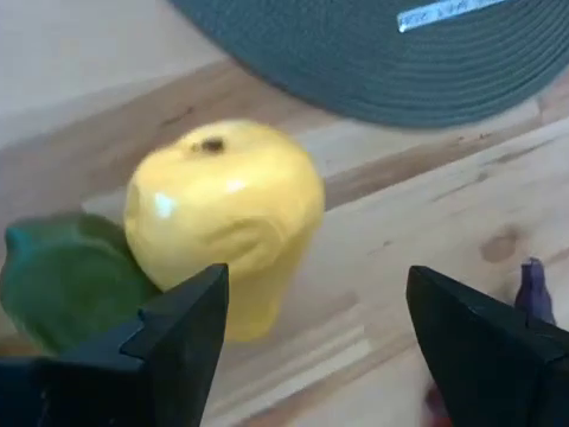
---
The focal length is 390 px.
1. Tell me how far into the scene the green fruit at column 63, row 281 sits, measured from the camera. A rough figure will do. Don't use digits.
fourteen centimetres
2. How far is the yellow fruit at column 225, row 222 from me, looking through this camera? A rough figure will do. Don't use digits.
thirteen centimetres
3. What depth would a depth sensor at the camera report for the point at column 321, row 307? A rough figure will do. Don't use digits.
twenty-one centimetres
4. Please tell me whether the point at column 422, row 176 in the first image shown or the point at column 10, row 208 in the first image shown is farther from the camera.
the point at column 422, row 176 in the first image shown
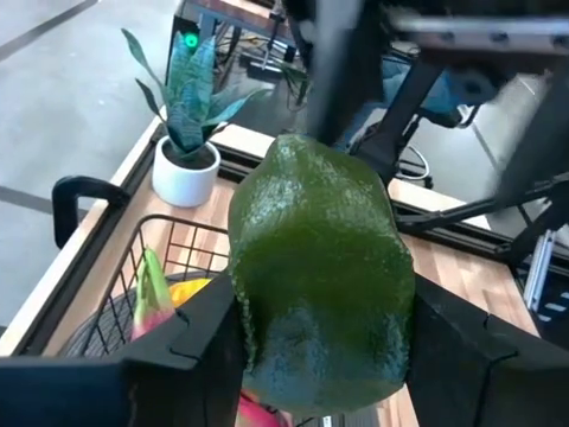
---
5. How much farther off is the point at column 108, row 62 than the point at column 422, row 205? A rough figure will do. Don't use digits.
one hundred sixty-one centimetres
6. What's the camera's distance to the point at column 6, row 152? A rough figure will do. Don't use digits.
one hundred sixty-four centimetres
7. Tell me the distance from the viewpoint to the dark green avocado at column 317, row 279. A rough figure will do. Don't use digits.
eight centimetres
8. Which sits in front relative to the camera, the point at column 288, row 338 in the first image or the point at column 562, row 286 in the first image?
the point at column 288, row 338 in the first image
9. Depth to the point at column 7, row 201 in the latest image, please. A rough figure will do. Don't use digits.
one hundred forty-seven centimetres
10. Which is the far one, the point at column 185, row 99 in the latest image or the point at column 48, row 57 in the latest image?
the point at column 48, row 57 in the latest image
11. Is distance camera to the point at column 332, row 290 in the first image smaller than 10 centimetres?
no
